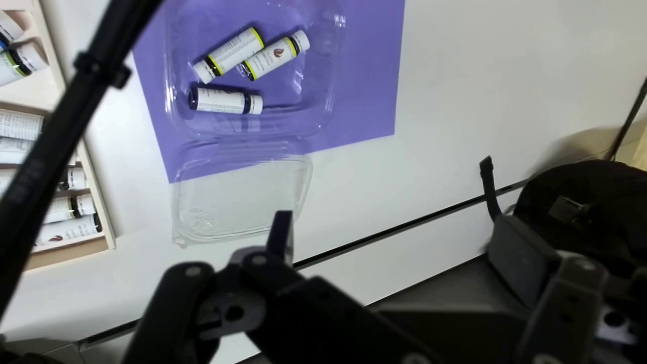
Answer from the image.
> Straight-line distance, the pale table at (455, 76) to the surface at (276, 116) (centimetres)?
Roughly 29.3 centimetres.
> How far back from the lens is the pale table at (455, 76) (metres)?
Looks like 0.570 metres.
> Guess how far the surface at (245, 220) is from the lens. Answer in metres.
That's 0.514 metres.
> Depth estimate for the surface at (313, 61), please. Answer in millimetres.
Somewhere near 452 millimetres.
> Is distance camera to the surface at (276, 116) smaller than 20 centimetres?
No.
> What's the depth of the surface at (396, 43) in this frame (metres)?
Its depth is about 0.495 metres.
